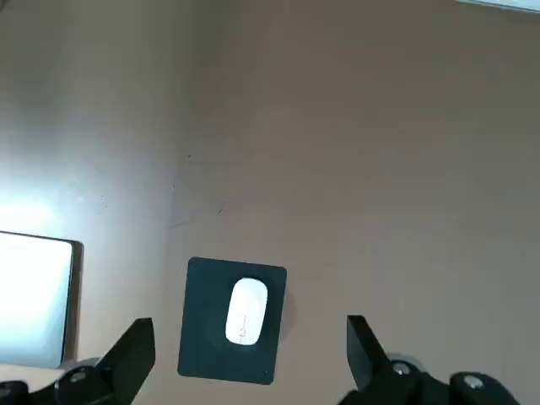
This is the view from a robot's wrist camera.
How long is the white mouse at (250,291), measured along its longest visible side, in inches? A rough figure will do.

4 in

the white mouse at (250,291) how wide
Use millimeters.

58 mm

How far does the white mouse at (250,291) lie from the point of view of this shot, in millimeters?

517 mm

